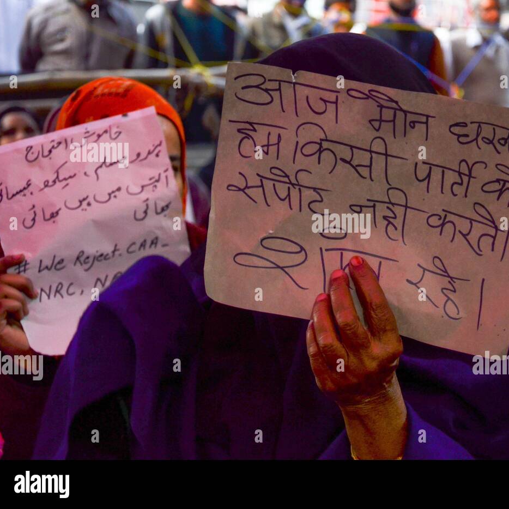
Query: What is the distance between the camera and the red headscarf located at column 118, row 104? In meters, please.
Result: That's 1.845 meters.
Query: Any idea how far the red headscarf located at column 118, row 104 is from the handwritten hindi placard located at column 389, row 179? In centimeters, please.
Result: Roughly 72.0 centimeters.
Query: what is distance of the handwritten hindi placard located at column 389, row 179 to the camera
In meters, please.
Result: Its depth is about 1.258 meters.
